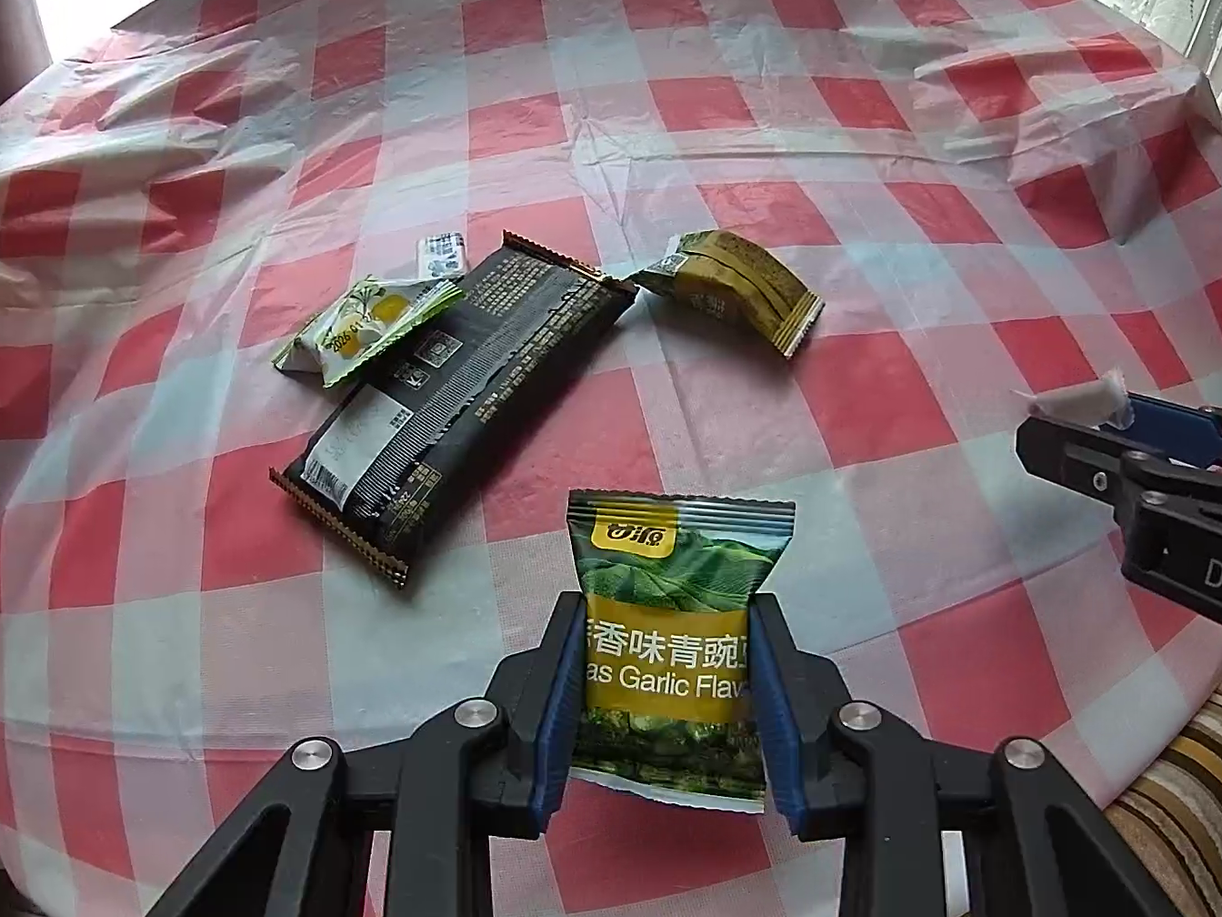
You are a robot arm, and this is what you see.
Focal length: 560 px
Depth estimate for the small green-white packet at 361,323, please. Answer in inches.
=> 6.7 inches
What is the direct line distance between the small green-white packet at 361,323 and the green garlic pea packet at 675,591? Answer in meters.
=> 0.141 meters
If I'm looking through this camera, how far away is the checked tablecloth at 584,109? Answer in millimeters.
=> 280 millimeters
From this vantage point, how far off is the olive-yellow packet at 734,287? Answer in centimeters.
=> 18.7 centimeters
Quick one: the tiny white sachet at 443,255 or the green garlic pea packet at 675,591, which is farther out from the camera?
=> the tiny white sachet
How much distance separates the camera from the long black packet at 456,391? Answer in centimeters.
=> 17.0 centimeters
